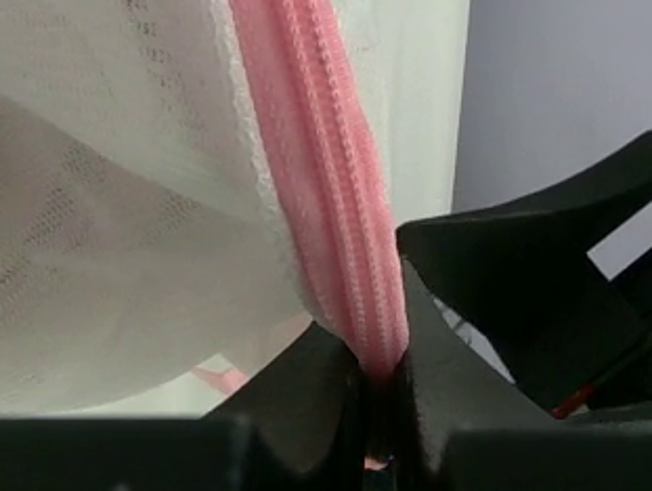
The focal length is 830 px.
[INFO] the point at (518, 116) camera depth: 29.3 inches
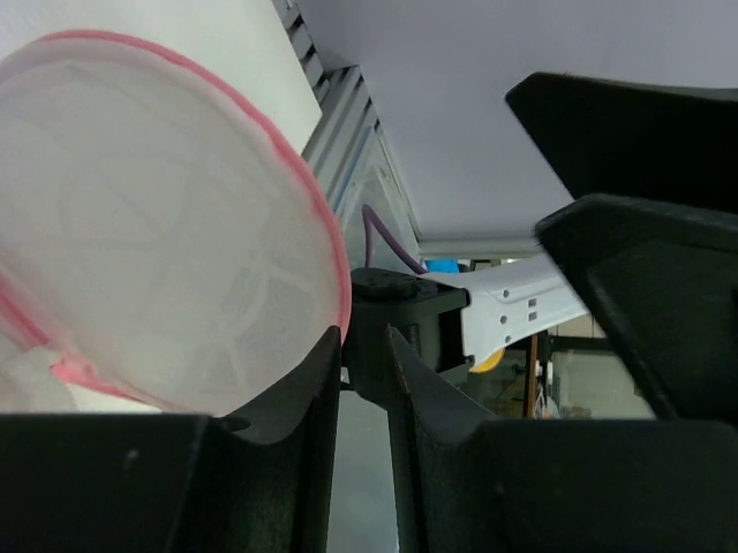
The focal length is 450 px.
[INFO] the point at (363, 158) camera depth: 20.3 inches
